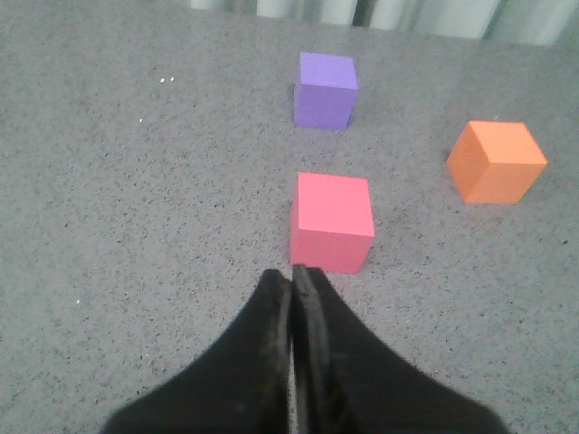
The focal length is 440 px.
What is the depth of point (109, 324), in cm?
33.5
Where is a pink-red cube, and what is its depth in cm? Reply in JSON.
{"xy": [332, 223], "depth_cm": 34.7}
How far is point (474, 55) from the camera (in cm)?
65.1
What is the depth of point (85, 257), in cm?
36.8
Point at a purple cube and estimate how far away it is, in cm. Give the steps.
Position in the image: (327, 83)
Endpoints: (322, 128), (329, 55)
Apparent size = √((329 − 322)² + (128 − 55)²) = 73 px
True size ≈ 8.1 cm
Distance = focal length × true size / apparent size = 440 × 8.1 / 73 = 48.8 cm
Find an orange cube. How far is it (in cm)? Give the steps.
Position in the image: (495, 162)
Endpoints: (497, 121), (497, 202)
Apparent size = 202 − 121 = 81 px
True size ≈ 8.3 cm
Distance = focal length × true size / apparent size = 440 × 8.3 / 81 = 45.1 cm
